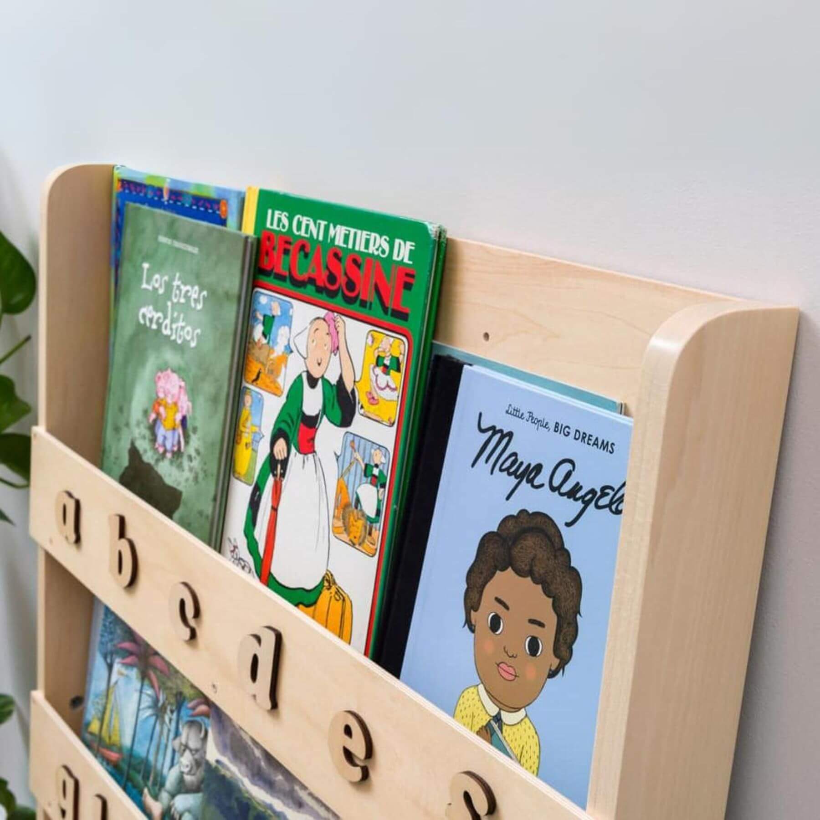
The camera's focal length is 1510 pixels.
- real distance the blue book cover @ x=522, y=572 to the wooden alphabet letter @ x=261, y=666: 18.2 cm
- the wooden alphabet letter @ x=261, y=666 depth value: 88.8 cm
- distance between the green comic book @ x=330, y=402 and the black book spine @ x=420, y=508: 9.5 cm
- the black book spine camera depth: 85.9 cm
